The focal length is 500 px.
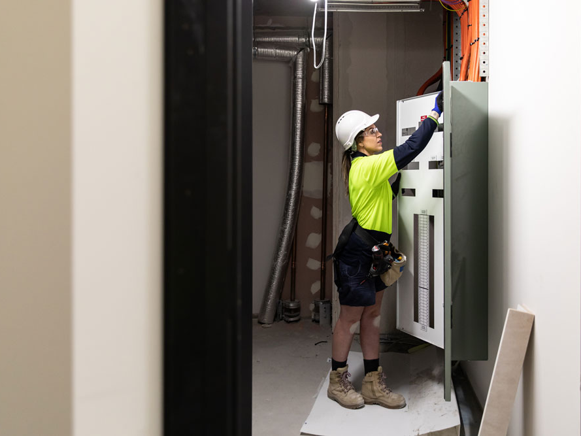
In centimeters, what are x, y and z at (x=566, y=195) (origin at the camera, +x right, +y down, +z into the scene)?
(78, -6, 139)

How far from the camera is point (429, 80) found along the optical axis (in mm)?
3494

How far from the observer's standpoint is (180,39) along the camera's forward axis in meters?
0.58

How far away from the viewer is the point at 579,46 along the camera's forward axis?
4.15 ft

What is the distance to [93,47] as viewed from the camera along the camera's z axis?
45cm

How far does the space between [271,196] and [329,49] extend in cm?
138

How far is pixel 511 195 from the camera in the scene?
2055mm

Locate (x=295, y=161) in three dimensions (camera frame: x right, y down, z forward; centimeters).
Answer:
(5, -48, 429)

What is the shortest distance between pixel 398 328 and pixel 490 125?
4.42 ft

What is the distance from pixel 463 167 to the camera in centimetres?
245

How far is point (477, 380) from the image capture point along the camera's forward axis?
9.06 feet

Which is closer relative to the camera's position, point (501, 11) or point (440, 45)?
point (501, 11)

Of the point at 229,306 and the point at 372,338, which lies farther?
the point at 372,338

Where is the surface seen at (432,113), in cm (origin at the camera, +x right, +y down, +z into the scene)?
(74, -55, 259)

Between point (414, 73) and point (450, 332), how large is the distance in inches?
89.9

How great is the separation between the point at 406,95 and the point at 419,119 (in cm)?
111

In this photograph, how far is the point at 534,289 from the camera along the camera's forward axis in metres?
1.72

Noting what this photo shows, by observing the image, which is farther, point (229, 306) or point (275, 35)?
point (275, 35)

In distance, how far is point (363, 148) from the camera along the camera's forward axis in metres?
2.98

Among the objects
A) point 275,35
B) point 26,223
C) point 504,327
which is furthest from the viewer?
point 275,35

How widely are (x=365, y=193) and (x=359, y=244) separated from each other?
11.6 inches

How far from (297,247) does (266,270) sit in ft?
1.16

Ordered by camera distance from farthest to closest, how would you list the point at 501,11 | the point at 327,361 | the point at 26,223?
1. the point at 327,361
2. the point at 501,11
3. the point at 26,223
